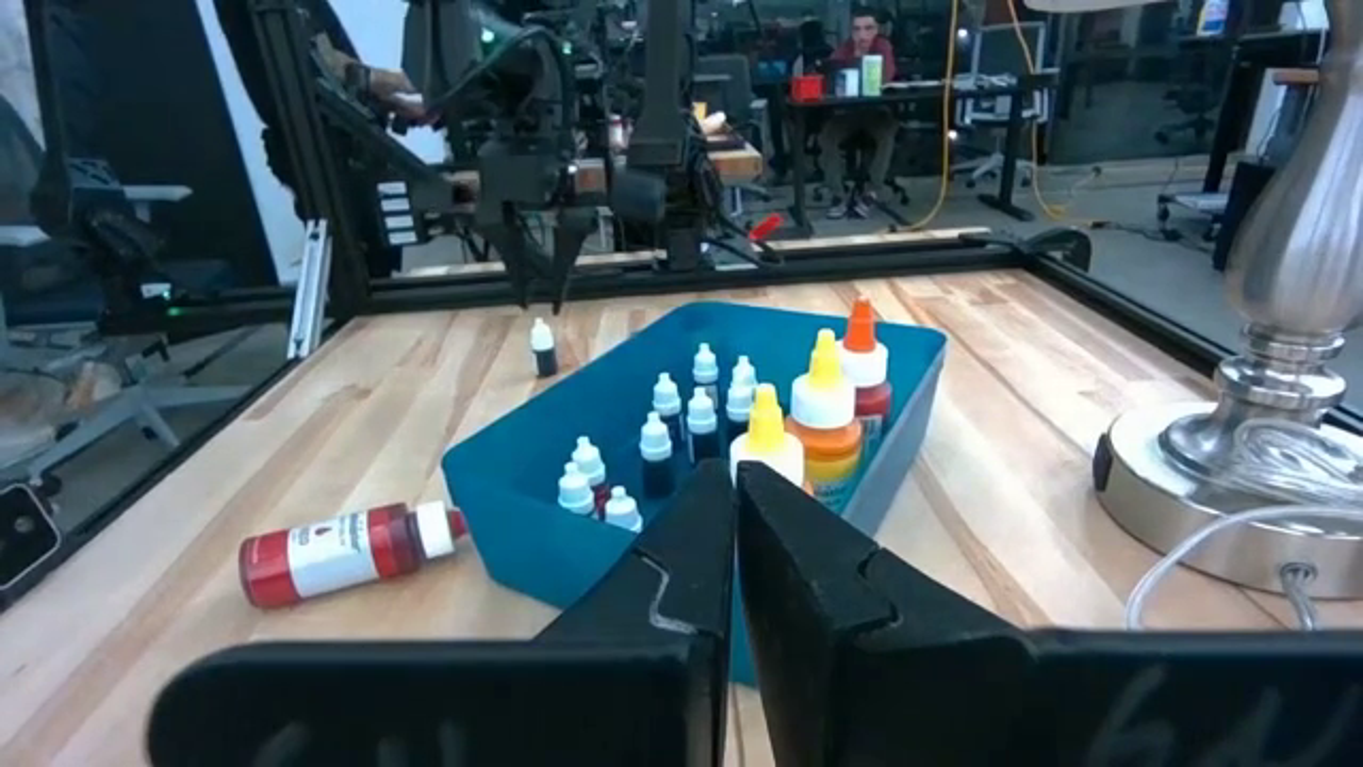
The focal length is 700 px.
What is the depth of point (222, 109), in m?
2.925
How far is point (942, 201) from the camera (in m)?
3.556
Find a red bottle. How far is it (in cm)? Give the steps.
Location: (301, 563)
Endpoints: (344, 516), (360, 582)
Size in pixels = √((360 − 344)² + (582 − 516)²) = 68 px
True size ≈ 3.3 cm
Depth = focal length × true size / size in pixels = 700 × 3.3 / 68 = 34.0 cm
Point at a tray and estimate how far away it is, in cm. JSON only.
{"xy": [550, 550], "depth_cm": 30.0}
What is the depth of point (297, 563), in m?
0.321
